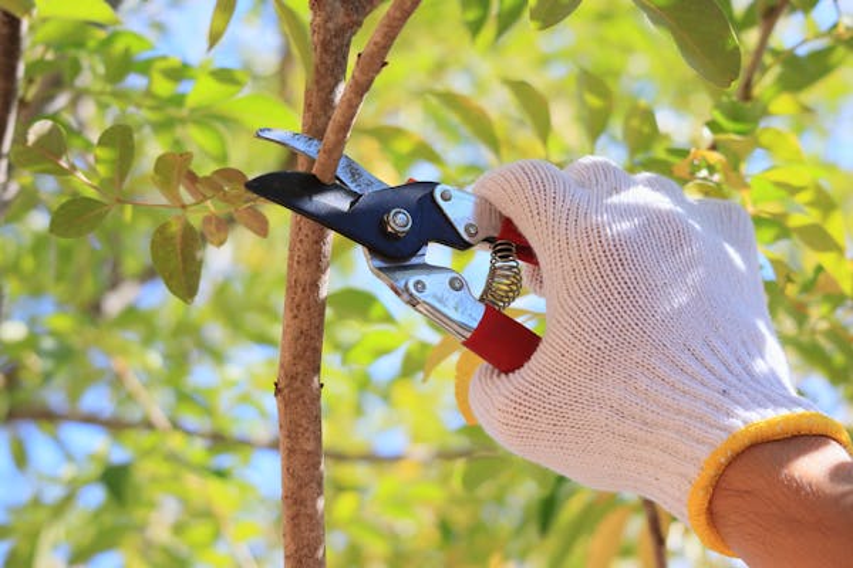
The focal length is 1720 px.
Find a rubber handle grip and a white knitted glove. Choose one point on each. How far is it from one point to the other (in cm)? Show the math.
Rubber handle grip: at (502, 341), depth ≈ 63.2 cm
White knitted glove: at (639, 337), depth ≈ 62.0 cm
Offset in the image plane ≈ 4.9 cm
Depth offset = 63.2 - 62.0 = 1.2 cm
Distance = √(offset in the image plane² + depth offset²) = √(4.9² + 1.2²) = 5.0 cm
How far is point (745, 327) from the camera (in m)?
0.64
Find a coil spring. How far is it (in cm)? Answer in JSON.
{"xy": [502, 276], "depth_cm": 64.2}
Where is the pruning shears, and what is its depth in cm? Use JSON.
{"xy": [408, 242], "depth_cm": 63.2}
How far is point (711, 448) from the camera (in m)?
0.58
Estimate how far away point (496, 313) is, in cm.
62.8
